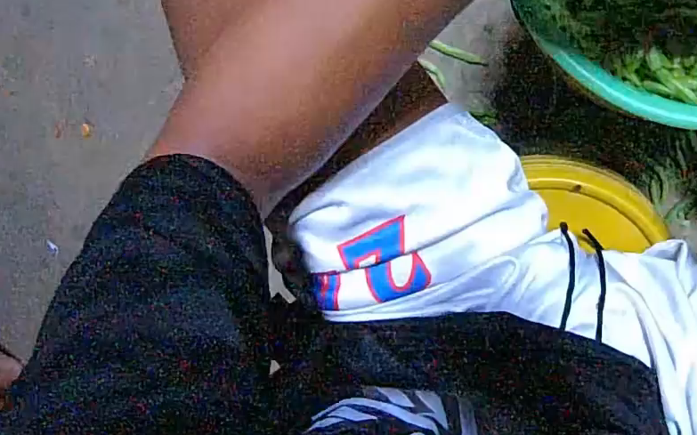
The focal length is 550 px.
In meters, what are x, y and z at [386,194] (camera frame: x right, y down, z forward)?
(0.026, -0.016, 0.368)

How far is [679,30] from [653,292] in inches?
8.60

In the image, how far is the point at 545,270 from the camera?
0.392 meters

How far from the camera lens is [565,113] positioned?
0.736 metres

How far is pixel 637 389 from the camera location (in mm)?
351

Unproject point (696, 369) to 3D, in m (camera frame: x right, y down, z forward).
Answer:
(0.260, 0.130, 0.352)

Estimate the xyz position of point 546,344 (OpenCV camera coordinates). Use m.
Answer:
(0.135, 0.093, 0.364)

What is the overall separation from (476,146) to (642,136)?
428 millimetres

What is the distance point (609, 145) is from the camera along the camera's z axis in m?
0.722

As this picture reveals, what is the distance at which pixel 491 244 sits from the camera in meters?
0.392

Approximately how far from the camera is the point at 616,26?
0.341m

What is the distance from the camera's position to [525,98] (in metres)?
0.749

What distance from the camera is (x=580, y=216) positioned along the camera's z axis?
554mm

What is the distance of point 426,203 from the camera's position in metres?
0.375
